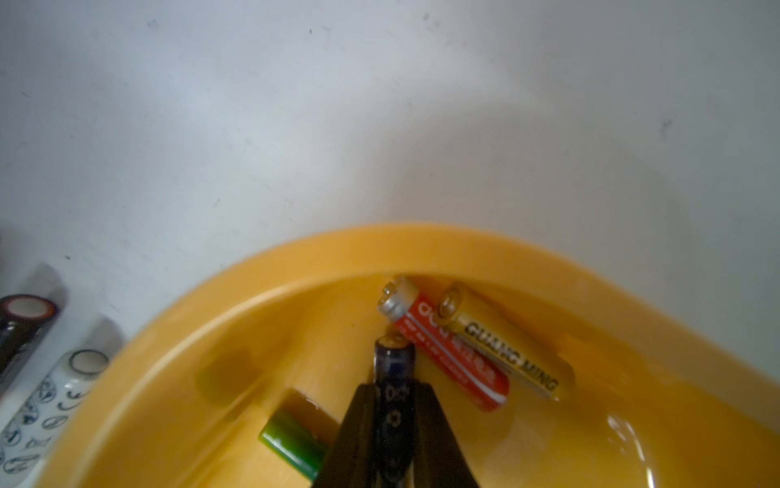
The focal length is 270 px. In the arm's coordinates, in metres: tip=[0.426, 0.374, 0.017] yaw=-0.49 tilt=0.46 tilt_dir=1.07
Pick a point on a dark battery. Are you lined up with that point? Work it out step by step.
Dark battery: at (394, 355)
Going straight down, the gripper lands at: (390, 398)
Offset right in the image ~ 0.001 m
Offset up in the image ~ 0.020 m
Image right, in the arm's axes = (cos(yaw), sin(yaw)) = (cos(-0.49), sin(-0.49)) = (0.882, -0.471)
Image up, in the arm's axes = (-sin(yaw), cos(yaw)) = (0.471, 0.882)
Move = offset right * image right + offset up * image up = 0.001 * (0.882, -0.471) + 0.020 * (0.471, 0.882) = (0.010, 0.017) m
Goal = tip + move = (0.426, 0.374) + (0.010, 0.017) = (0.436, 0.391) m
Length of the move = sqrt(0.010**2 + 0.017**2) = 0.01972 m
Lined up (within 0.02 m)? 0.01972 < 0.02, so yes
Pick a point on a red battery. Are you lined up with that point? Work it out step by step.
Red battery: at (447, 355)
Going straight down, the gripper lands at: (390, 398)
Offset right in the image ~ 0.017 m
Offset up in the image ~ 0.019 m
Image right, in the arm's axes = (cos(yaw), sin(yaw)) = (cos(-0.49), sin(-0.49)) = (0.882, -0.471)
Image up, in the arm's axes = (-sin(yaw), cos(yaw)) = (0.471, 0.882)
Move = offset right * image right + offset up * image up = 0.017 * (0.882, -0.471) + 0.019 * (0.471, 0.882) = (0.024, 0.009) m
Goal = tip + move = (0.426, 0.374) + (0.024, 0.009) = (0.450, 0.383) m
Length of the move = sqrt(0.024**2 + 0.009**2) = 0.026 m
Lined up (within 0.02 m)? 0.026 >= 0.02, so no
